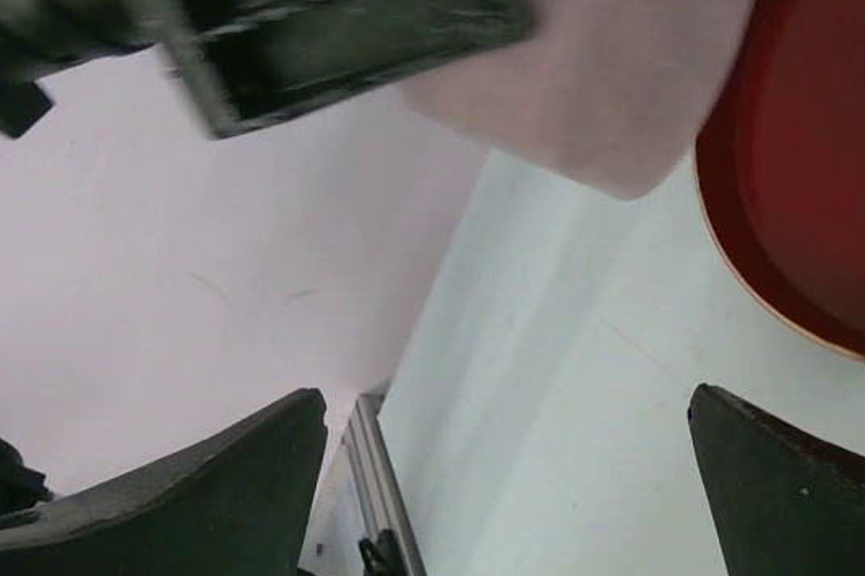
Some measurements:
The side-to-side move that centers the gripper on the mug seen at 611,72 is 31 mm right.
